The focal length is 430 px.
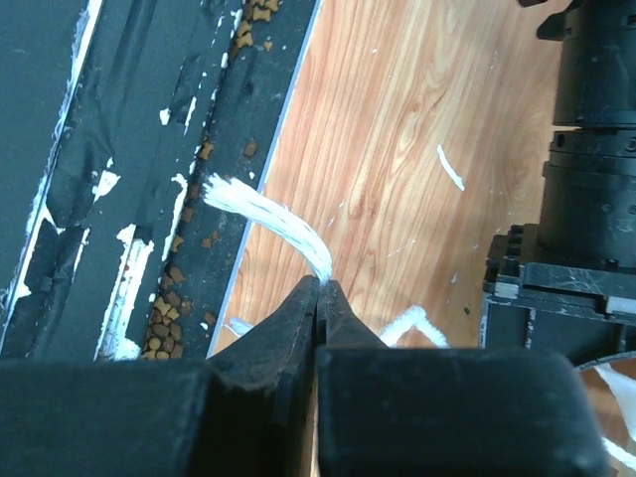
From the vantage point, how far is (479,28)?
10.43 inches

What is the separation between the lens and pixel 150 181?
0.22m

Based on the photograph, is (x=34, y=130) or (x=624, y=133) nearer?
(x=624, y=133)

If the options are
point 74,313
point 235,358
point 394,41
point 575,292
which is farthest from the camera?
point 394,41

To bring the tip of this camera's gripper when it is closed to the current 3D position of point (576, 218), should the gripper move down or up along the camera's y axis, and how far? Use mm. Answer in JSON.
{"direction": "up", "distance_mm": 26}

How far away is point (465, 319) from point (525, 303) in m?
0.10

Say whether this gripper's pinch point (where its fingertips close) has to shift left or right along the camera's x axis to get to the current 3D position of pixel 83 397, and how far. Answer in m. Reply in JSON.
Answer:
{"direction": "left", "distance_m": 0.019}

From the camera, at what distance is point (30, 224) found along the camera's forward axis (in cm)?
20.3

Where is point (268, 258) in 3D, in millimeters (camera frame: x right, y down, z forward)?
(-27, 11, 240)

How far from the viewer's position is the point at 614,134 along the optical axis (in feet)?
0.53

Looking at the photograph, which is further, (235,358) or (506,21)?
(506,21)

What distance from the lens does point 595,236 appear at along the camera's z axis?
173mm

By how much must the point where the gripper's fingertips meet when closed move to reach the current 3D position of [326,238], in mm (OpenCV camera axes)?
(5, -17, 100)

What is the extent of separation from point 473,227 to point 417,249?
4.4 centimetres

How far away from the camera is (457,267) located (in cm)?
27.7

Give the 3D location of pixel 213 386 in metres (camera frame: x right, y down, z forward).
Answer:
(-0.010, 0.014, 0.040)

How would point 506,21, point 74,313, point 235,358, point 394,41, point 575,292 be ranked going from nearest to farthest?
point 235,358
point 575,292
point 74,313
point 394,41
point 506,21

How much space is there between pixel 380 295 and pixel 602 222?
0.13 meters

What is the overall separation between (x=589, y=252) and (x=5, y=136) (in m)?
0.26

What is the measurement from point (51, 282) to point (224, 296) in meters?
0.09

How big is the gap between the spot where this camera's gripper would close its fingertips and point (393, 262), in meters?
0.12

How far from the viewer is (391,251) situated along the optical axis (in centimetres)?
26.2

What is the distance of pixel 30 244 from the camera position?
0.20 meters

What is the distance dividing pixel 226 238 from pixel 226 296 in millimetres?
34

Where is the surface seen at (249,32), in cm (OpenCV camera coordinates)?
(-3.9, -11.8, 24.4)

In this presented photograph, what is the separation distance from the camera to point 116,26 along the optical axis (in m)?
0.21
